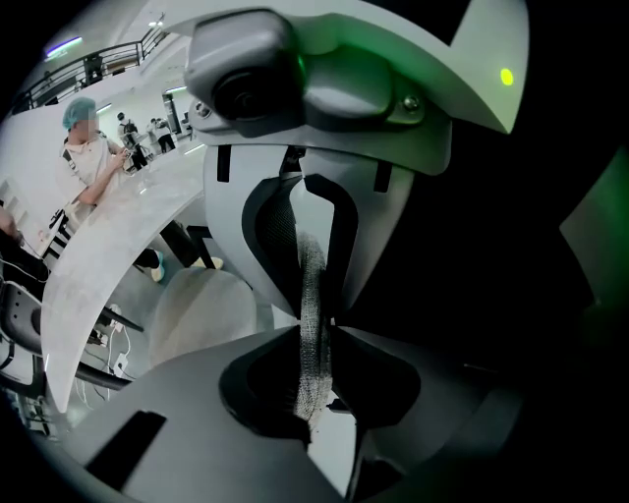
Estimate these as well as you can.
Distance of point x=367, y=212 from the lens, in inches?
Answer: about 2.8 in
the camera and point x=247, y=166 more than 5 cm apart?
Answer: yes
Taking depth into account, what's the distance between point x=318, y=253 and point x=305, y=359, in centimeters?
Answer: about 6.5 cm
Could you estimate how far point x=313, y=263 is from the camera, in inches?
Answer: about 3.9 in
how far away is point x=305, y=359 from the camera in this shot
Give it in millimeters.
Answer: about 66 mm
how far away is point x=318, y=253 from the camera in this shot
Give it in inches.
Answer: about 4.0 in
